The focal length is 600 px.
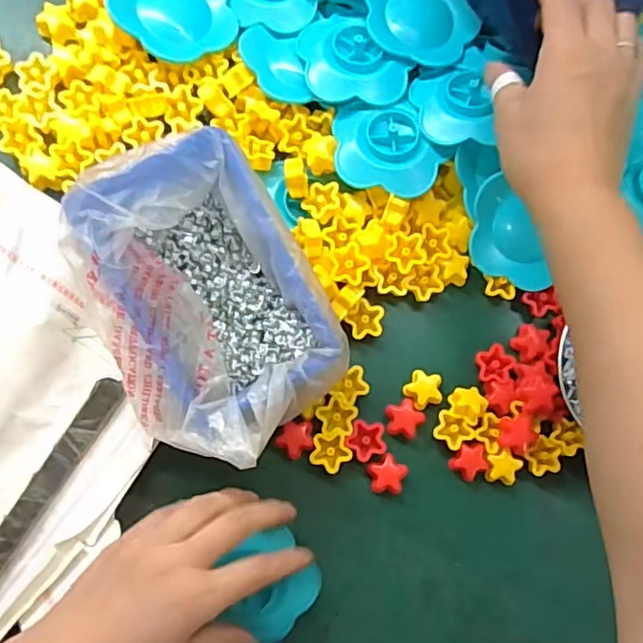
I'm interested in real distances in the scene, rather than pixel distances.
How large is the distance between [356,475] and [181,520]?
0.119 metres

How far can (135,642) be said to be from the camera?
0.282 m

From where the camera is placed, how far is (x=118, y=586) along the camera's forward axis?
11.76 inches

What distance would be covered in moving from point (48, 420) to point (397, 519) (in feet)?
0.758

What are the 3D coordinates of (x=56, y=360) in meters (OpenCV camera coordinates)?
(-0.163, 0.027, 0.387)

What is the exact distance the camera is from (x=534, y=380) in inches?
15.34

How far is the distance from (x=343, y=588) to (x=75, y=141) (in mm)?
339

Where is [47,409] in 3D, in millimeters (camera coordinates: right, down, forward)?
(-170, 58, 387)

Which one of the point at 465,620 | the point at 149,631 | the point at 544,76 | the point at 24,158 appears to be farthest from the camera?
the point at 24,158

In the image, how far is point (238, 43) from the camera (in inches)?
17.40

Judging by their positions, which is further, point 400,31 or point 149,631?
point 400,31

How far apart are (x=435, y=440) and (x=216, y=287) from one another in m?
0.171

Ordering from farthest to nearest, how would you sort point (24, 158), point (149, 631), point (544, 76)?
1. point (24, 158)
2. point (544, 76)
3. point (149, 631)

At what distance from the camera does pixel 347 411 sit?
15.38 inches

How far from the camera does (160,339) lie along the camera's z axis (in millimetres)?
342

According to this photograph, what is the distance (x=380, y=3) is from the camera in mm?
432

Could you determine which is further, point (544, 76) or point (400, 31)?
point (400, 31)

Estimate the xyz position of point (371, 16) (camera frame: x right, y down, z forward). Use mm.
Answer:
(35, -195, 427)

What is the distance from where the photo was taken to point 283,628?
14.06 inches

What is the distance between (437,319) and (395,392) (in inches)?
2.35

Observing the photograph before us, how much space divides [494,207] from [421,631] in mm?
282

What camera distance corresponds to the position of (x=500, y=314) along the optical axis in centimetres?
41.9
